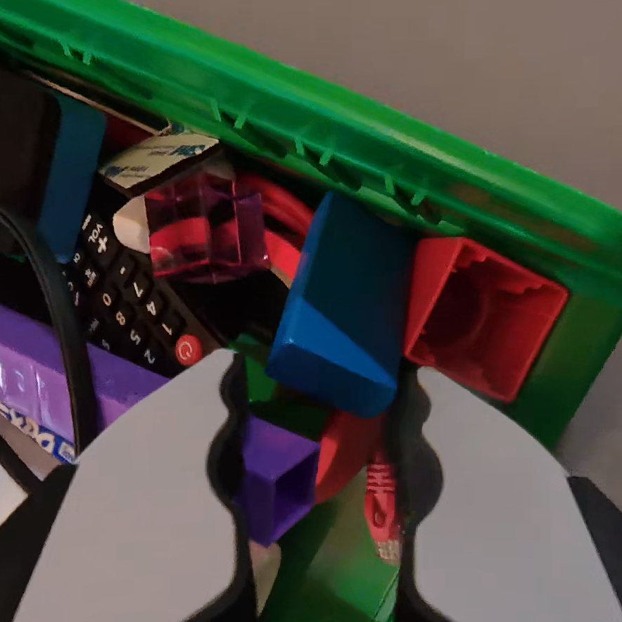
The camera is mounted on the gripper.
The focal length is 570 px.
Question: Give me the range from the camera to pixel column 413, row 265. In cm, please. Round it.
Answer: 16 centimeters

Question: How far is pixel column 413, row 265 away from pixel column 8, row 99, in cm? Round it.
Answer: 13 centimeters

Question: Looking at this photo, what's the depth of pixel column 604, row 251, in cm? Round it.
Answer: 10 centimeters

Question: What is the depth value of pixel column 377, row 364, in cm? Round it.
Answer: 13 centimeters

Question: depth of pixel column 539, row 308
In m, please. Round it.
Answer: 0.15 meters

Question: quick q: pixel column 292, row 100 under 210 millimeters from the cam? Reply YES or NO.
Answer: YES

